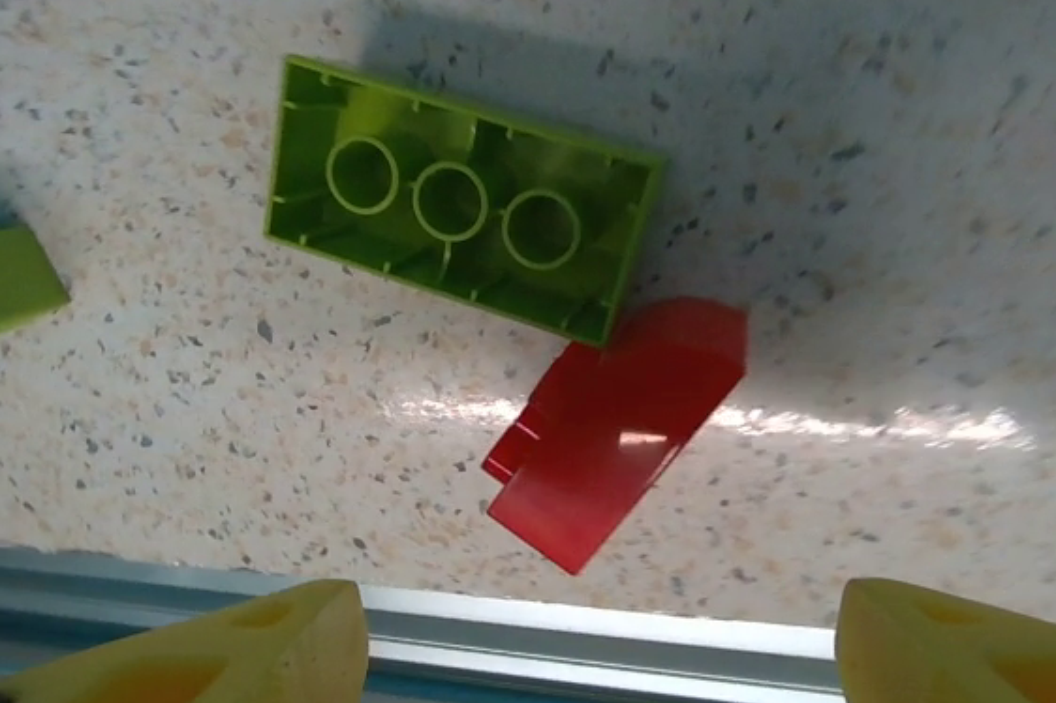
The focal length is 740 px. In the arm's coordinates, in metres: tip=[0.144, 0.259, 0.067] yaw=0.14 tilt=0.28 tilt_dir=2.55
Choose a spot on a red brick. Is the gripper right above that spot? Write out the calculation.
Red brick: at (619, 431)
Going straight down, the gripper lands at: (634, 513)
Gap right in the image ≈ -0.002 m
Gap up in the image ≈ 0.013 m
Image right, in the arm's axes = (cos(yaw), sin(yaw)) = (cos(0.14), sin(0.14)) = (0.990, 0.140)
Image up, in the arm's axes = (-sin(yaw), cos(yaw)) = (-0.140, 0.990)
Move = gap right * image right + gap up * image up = -0.002 * (0.990, 0.140) + 0.013 * (-0.140, 0.990) = (-0.004, 0.013) m
Target = tip + move = (0.144, 0.259) + (-0.004, 0.013) = (0.140, 0.272) m
Length of the move = sqrt((-0.004)^2 + 0.013^2) = 0.014 m
Lined up (within 0.02 m)? 0.014 < 0.02, so yes
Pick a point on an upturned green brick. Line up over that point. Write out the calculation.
Upturned green brick: at (465, 224)
Going straight down, the gripper lands at: (634, 513)
Gap right in the image ≈ -0.031 m
Gap up in the image ≈ 0.044 m
Image right, in the arm's axes = (cos(yaw), sin(yaw)) = (cos(0.14), sin(0.14)) = (0.990, 0.140)
Image up, in the arm's axes = (-sin(yaw), cos(yaw)) = (-0.140, 0.990)
Move = gap right * image right + gap up * image up = -0.031 * (0.990, 0.140) + 0.044 * (-0.140, 0.990) = (-0.037, 0.039) m
Target = tip + move = (0.144, 0.259) + (-0.037, 0.039) = (0.107, 0.298) m
Length of the move = sqrt((-0.037)^2 + 0.039^2) = 0.054 m
Lined up already (within 0.02 m)? 0.054 >= 0.02, so no
